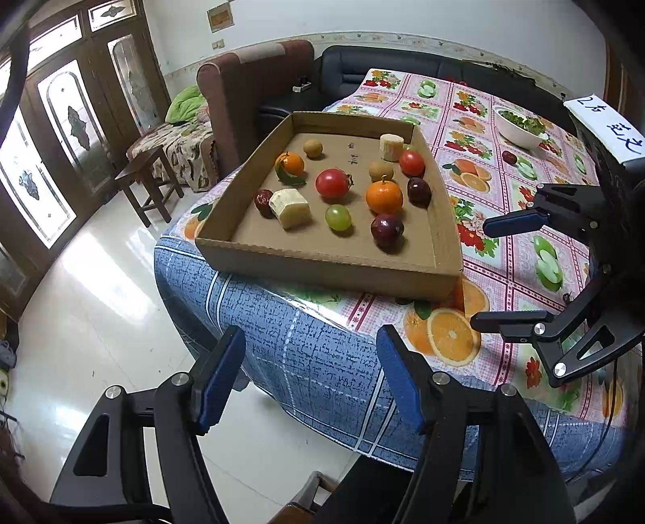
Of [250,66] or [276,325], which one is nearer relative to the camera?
[276,325]

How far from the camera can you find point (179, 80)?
2085 millimetres

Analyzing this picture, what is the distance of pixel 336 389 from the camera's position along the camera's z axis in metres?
0.161

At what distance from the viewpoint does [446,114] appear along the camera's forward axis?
1.437ft

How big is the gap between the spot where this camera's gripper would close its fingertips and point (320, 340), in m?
0.045

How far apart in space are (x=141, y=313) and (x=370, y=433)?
1381 mm

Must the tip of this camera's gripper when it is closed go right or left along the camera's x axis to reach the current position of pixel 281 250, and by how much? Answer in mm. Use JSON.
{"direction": "left", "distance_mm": 19}

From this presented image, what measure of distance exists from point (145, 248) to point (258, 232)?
1642 millimetres

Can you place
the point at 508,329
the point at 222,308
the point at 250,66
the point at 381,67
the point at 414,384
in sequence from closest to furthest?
the point at 414,384
the point at 508,329
the point at 222,308
the point at 250,66
the point at 381,67

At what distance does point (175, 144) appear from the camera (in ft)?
4.975

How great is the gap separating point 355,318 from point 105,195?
3188mm

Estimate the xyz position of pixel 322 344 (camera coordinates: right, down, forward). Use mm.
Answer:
(9, 56, 169)

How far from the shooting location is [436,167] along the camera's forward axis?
23.5 cm

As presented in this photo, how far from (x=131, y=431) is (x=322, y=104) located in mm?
1707

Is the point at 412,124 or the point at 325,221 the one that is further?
the point at 412,124

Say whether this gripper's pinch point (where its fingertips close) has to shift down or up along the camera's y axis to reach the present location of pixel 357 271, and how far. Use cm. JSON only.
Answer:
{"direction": "up", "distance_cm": 3.0}

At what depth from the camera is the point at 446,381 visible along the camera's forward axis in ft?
0.227

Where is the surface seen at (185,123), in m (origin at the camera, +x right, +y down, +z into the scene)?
(-1.162, -1.306, 1.828)

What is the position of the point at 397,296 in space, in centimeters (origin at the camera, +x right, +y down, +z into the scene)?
(6.6, 2.4, 18.0)

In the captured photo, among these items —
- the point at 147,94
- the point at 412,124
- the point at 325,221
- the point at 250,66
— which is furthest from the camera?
the point at 147,94

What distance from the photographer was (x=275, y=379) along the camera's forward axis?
0.196 metres

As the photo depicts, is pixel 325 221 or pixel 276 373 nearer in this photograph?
pixel 276 373

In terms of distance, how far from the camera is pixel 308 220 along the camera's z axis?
9.38 inches

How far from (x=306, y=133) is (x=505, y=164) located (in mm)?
358

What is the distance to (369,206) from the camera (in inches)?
8.99

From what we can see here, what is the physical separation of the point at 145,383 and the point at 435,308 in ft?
4.065

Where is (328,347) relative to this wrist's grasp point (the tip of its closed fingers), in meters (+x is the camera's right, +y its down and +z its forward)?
(0.013, 0.023, 0.037)
